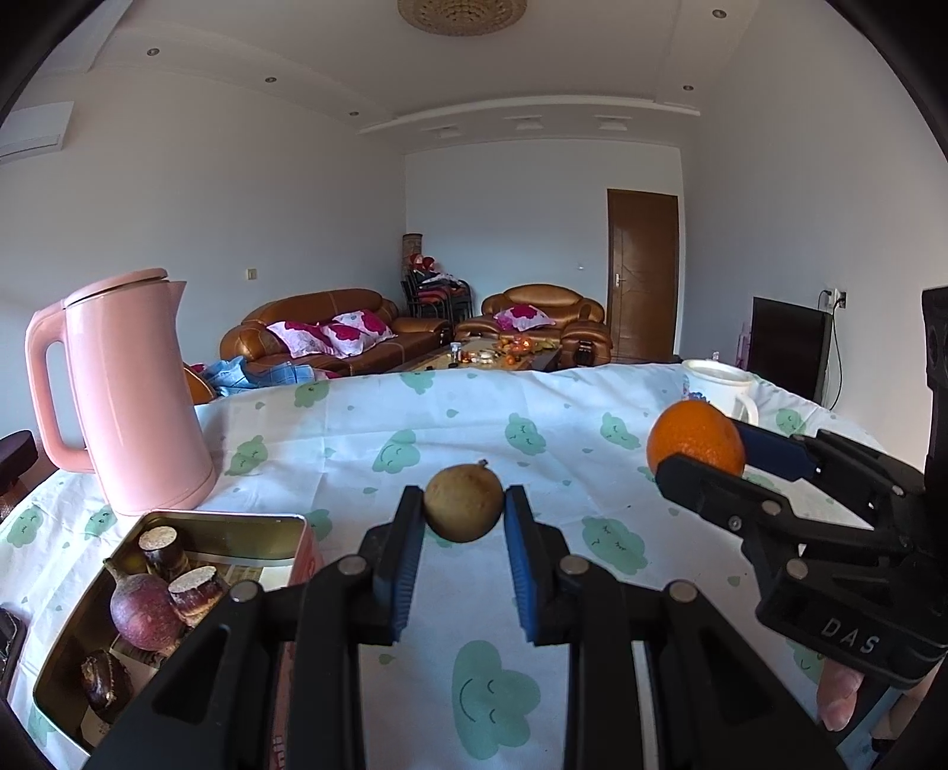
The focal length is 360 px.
The small brown round fruit at (462, 496) is approximately 2.5 centimeters in width.
From where the picture was taken, the orange at (692, 429) is about 11.8 centimeters away.
Along the camera's viewing axis, the small brown round fruit at (462, 496) is 10.6 centimeters out.
